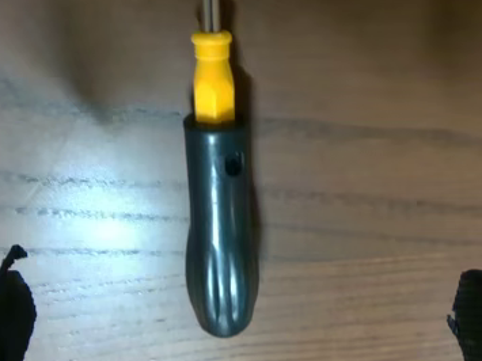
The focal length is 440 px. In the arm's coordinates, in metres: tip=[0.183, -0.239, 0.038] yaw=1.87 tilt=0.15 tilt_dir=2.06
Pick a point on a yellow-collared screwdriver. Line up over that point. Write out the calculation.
Yellow-collared screwdriver: at (220, 250)
Going straight down, the gripper lands at: (221, 220)
Error right in the picture ≈ 0.000 m
Error up in the picture ≈ -0.009 m
Picture right, in the arm's axes = (cos(yaw), sin(yaw)) = (cos(1.87), sin(1.87)) = (-0.295, 0.956)
Picture up, in the arm's axes = (-sin(yaw), cos(yaw)) = (-0.956, -0.295)
Move = error right · picture right + error up · picture up = 0.000 · (-0.295, 0.956) + (-0.009) · (-0.956, -0.295) = (0.009, 0.003) m
New position = tip + move = (0.183, -0.239) + (0.009, 0.003) = (0.192, -0.236) m
Length of the move = √(0.009² + 0.003²) = 0.009 m
Lined up to begin with (within 0.02 m)? 0.009 < 0.02, so yes
